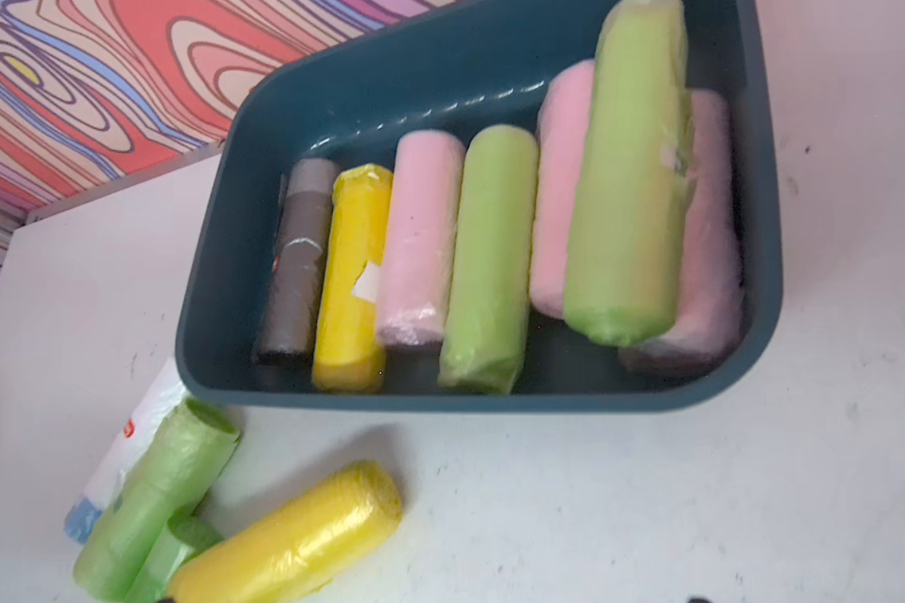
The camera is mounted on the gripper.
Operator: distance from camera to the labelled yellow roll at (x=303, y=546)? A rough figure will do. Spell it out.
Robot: thirty-one centimetres
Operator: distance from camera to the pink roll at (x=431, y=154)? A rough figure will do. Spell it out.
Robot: thirty-five centimetres
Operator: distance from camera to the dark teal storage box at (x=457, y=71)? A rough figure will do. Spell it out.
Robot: thirty-eight centimetres
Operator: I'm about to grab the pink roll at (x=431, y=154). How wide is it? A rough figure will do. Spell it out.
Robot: four centimetres
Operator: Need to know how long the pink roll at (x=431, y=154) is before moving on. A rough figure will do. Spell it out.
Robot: thirteen centimetres
